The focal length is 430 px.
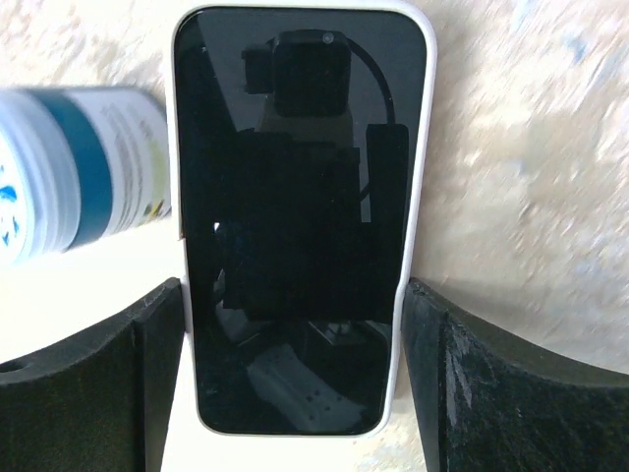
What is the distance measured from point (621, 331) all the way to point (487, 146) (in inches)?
2.64

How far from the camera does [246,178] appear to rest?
0.417 ft

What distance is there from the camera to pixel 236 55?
0.381ft

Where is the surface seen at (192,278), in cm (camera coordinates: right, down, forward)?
(-4.0, 1.4, 13.7)

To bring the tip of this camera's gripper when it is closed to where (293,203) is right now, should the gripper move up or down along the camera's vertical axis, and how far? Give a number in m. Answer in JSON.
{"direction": "up", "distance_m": 0.028}

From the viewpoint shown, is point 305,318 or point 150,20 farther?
point 150,20

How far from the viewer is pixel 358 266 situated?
0.137 metres

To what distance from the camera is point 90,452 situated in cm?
7.5

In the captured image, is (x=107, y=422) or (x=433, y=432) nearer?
(x=107, y=422)

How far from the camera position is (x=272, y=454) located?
0.218 m

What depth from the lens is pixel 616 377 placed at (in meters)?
0.070

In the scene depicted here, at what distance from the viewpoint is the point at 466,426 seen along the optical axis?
0.298ft

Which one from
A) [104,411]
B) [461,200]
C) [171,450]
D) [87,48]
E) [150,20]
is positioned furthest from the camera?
[171,450]

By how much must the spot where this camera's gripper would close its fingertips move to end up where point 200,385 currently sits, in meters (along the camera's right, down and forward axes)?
(-0.033, 0.036, 0.001)

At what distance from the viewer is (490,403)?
3.10 inches

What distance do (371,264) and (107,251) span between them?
16.7 centimetres

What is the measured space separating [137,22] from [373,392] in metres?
0.178

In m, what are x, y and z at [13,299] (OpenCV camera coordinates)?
(-0.228, 0.048, 0.311)

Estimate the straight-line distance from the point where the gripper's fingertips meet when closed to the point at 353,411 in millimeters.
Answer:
51

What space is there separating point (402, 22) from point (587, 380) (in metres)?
0.095

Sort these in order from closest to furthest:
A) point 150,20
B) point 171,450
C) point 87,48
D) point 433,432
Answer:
1. point 433,432
2. point 150,20
3. point 87,48
4. point 171,450

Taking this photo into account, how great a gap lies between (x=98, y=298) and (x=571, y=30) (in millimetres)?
260

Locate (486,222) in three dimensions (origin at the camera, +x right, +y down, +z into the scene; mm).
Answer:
(54, -4, 136)

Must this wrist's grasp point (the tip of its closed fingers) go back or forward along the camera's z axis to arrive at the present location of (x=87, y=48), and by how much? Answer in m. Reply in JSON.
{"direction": "forward", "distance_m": 0.048}

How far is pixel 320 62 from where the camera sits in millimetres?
118

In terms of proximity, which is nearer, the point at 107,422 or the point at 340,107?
the point at 107,422

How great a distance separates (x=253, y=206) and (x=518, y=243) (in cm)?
8.2
